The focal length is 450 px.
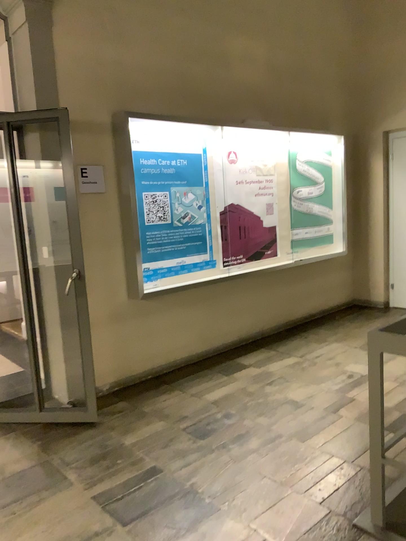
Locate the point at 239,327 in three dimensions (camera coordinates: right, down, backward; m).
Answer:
(0.38, 0.65, -4.67)

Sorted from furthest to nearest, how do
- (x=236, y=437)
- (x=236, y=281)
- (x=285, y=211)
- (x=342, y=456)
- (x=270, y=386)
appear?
1. (x=285, y=211)
2. (x=236, y=281)
3. (x=270, y=386)
4. (x=236, y=437)
5. (x=342, y=456)

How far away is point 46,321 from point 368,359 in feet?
8.24

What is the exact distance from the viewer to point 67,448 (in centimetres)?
280

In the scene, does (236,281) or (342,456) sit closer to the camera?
(342,456)

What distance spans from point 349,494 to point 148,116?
3.07 metres

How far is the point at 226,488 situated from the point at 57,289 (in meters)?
1.93

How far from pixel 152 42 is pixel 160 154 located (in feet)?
3.04

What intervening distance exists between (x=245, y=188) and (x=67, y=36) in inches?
82.9

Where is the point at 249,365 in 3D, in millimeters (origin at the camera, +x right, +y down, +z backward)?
(432, 920, -4094)

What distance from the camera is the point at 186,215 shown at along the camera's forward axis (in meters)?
4.09

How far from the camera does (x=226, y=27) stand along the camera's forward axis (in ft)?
14.2

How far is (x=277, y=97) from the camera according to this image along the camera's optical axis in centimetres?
476

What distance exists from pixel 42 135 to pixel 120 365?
190 cm

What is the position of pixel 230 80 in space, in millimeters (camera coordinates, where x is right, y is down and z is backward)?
(277, -1798, -4387)

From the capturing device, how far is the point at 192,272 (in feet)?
13.6

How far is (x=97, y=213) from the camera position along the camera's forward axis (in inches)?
140

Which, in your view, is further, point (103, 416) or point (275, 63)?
point (275, 63)

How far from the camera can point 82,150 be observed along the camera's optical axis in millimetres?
3424

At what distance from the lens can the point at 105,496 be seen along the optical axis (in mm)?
2307

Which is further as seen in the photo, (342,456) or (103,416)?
(103,416)

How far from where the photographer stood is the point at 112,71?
3.53 metres

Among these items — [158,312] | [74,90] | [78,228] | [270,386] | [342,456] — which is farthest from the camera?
[158,312]
